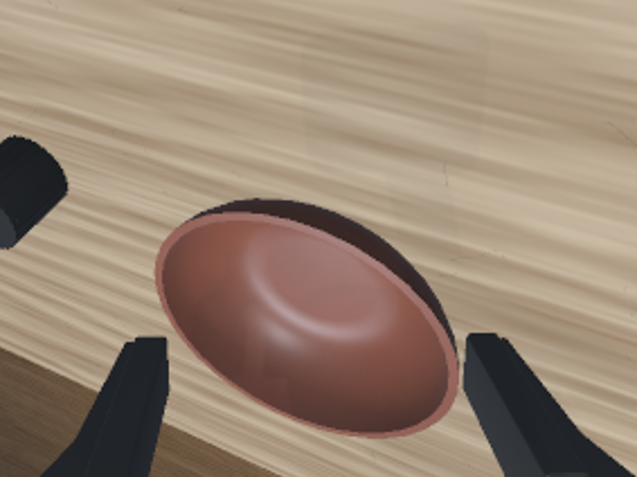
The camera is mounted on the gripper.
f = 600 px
- I'd like the distance from the camera to the bowl at (309, 318).
Options: 9.4in | 19.6in
- 9.4in
- Pick the farther one: the surface at (32, 428) or the cap at (7, 192).
Options: the surface at (32, 428) | the cap at (7, 192)
- the surface at (32, 428)
- How much distance separates the camera from the surface at (370, 111)?
Options: 24.1in | 12.6in | 6.6in
- 6.6in
- depth from camera for the surface at (226, 426)
Options: 4.0in | 7.4in | 13.4in | 2.2in
- 13.4in
- How far do you reckon the bowl at (309, 318) is from the cap at (7, 192)?
Options: 4.9in | 2.6in
- 4.9in
